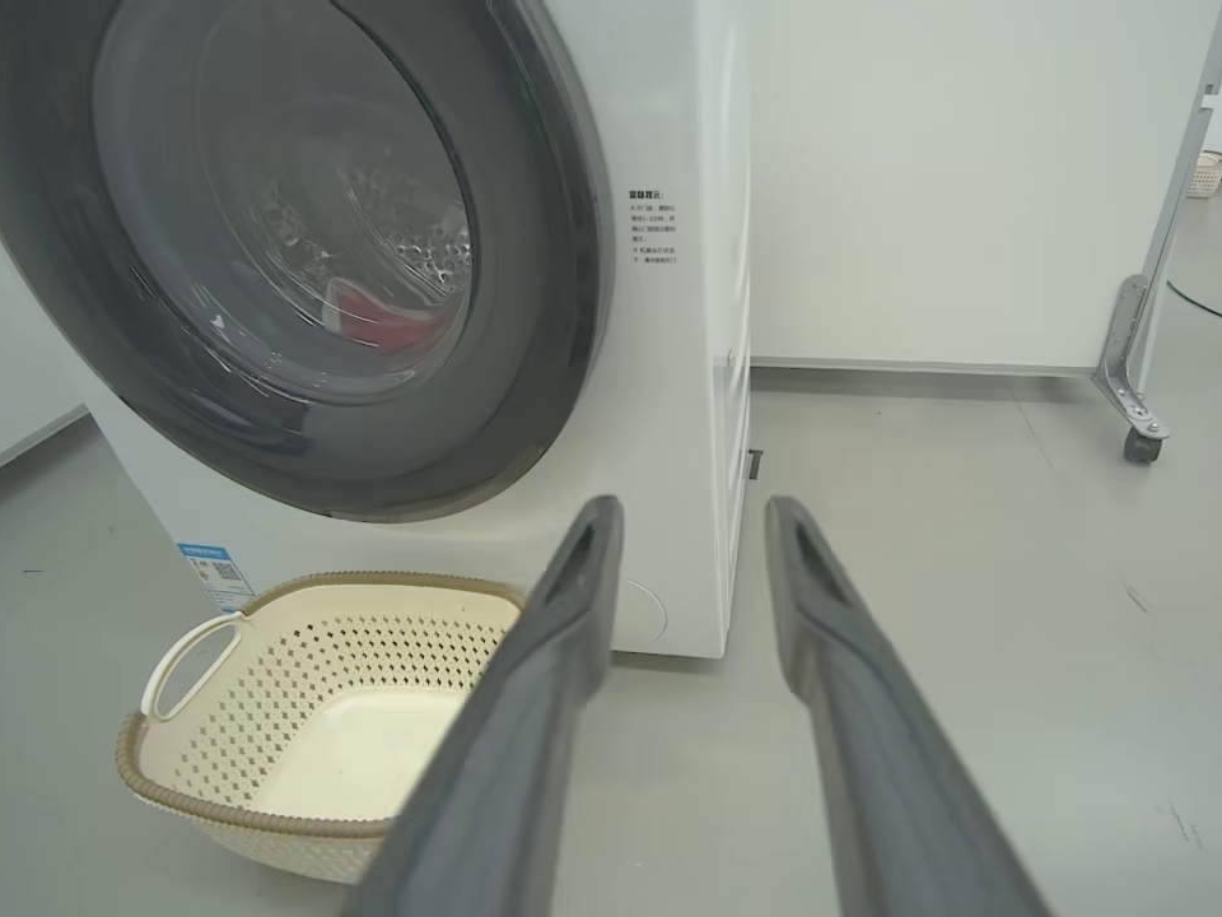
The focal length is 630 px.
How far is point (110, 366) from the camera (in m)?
0.464
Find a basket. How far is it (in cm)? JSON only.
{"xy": [287, 755], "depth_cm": 54.3}
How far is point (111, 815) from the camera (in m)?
0.512
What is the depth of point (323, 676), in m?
0.583
